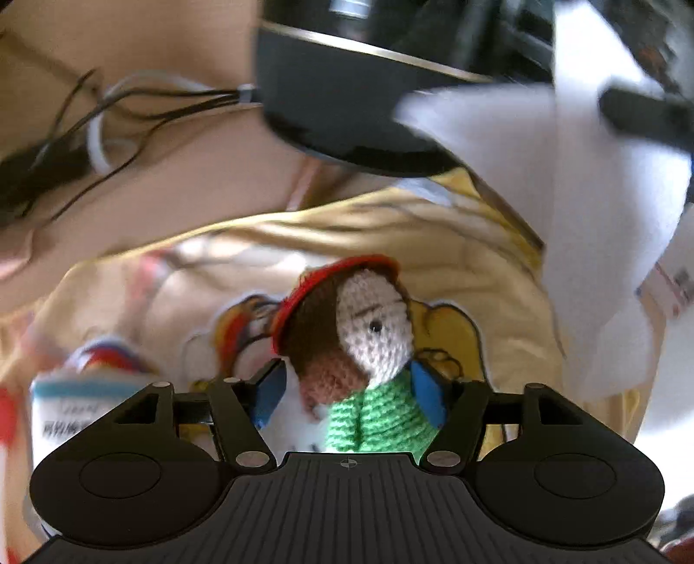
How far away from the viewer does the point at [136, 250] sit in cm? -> 19.9 cm.
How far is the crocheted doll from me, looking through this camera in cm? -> Looks like 13.7 cm.
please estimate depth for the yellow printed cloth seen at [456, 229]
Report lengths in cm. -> Close to 28.2 cm.
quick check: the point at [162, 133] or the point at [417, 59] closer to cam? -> The point at [417, 59] is nearer.
